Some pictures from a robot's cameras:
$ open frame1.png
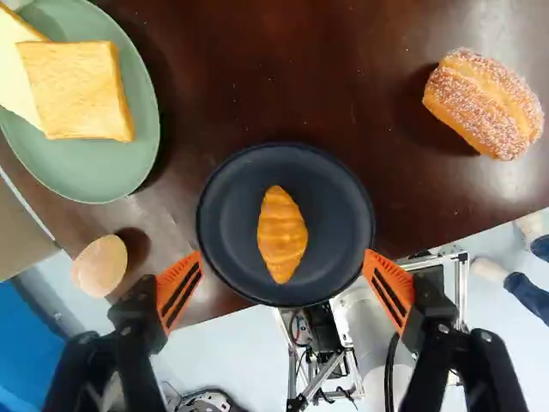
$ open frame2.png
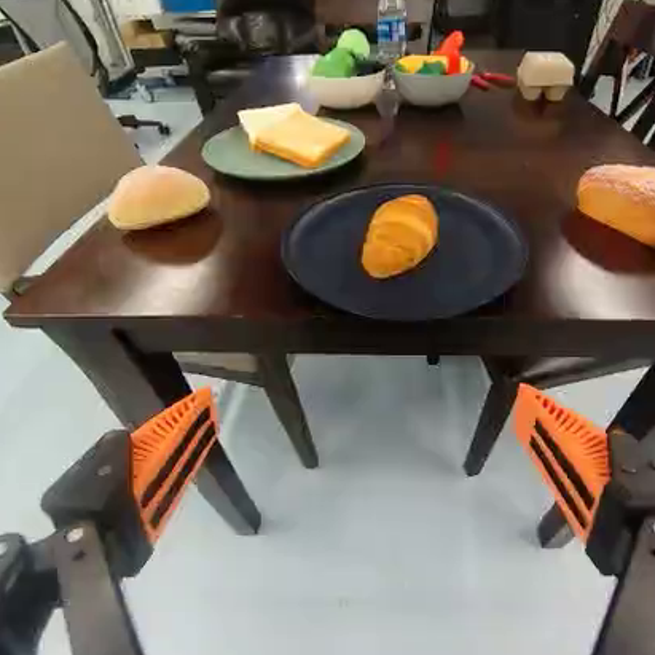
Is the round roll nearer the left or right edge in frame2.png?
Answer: right
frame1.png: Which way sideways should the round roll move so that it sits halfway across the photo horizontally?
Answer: left
